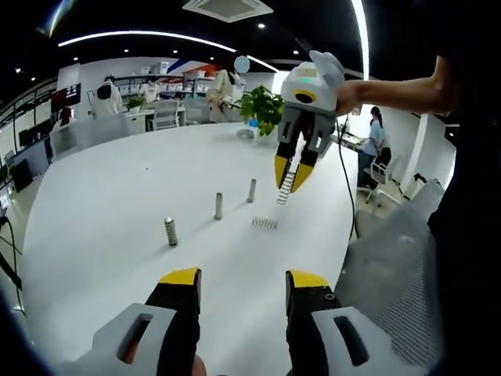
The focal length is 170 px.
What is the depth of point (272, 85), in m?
5.137
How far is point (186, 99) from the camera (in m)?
2.481
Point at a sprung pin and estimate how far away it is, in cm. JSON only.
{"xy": [170, 230], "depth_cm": 23.0}
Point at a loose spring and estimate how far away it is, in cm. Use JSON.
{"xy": [264, 223], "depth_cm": 33.8}
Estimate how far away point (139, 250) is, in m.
0.227
